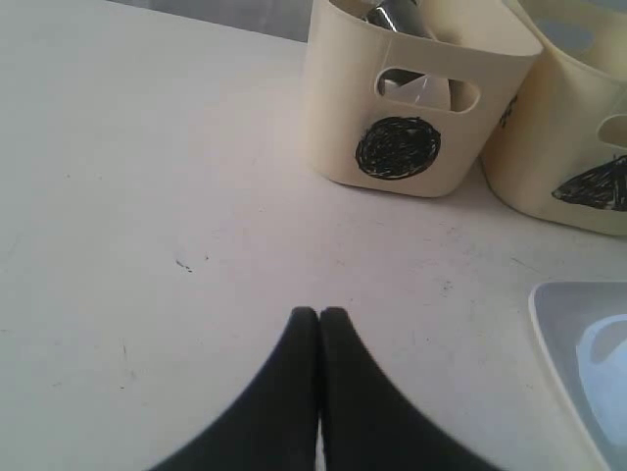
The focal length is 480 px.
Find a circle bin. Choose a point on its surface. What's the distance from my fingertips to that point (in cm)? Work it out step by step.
Where the fingertips would meet: pixel (318, 342), depth ~ 12.0 cm
Circle bin: pixel (410, 108), depth ~ 36.2 cm
Forward = object depth - fingertip depth = 36.2 - 12.0 = 24.2 cm
Right of the fingertips ~ 7.2 cm
Down from the fingertips ~ -11.1 cm
Total distance = sqrt(forward**2 + right**2 + down**2) = sqrt(24.2**2 + 7.2**2 + (-11.1)**2) = 27.6 cm
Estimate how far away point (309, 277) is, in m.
0.325
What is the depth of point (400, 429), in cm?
6.9
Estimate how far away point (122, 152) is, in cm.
39.2
